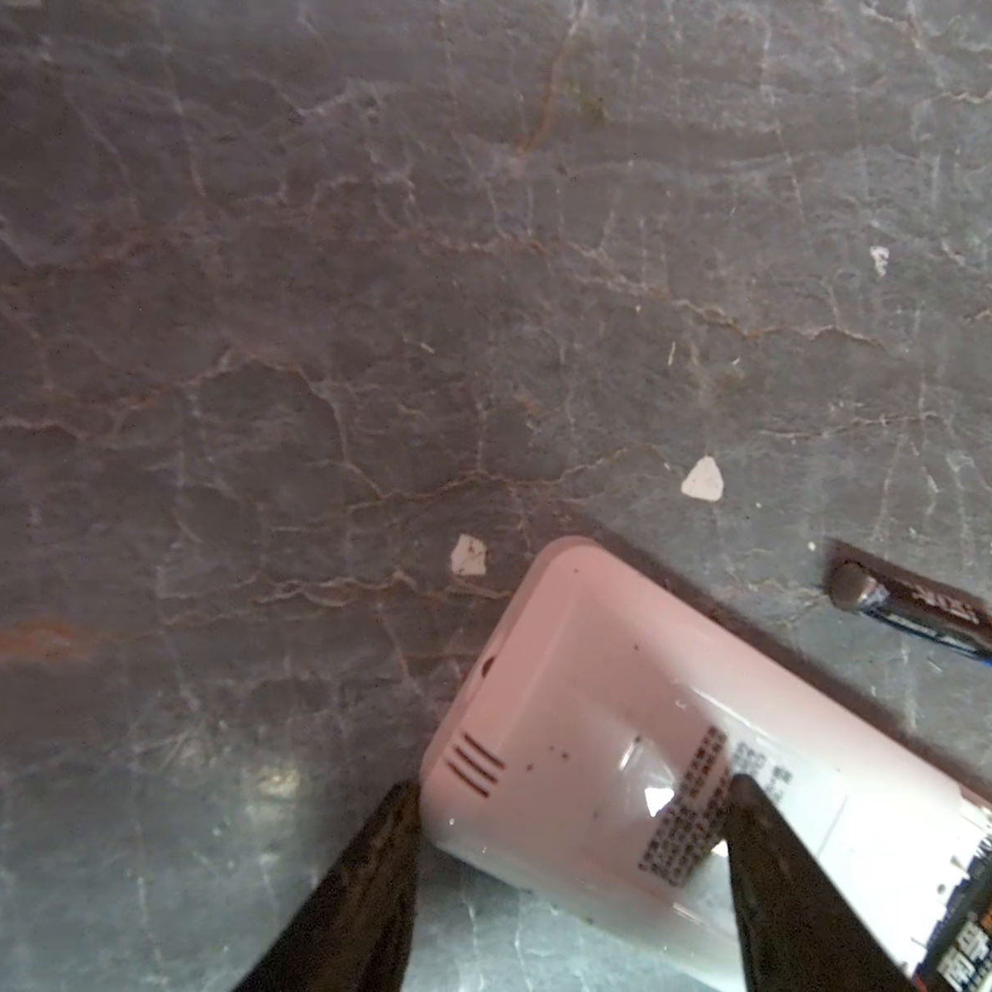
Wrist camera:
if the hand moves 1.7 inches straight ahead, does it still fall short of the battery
no
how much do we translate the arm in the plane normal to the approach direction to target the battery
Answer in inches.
2.6 inches to the right and 0.8 inches up, roughly.
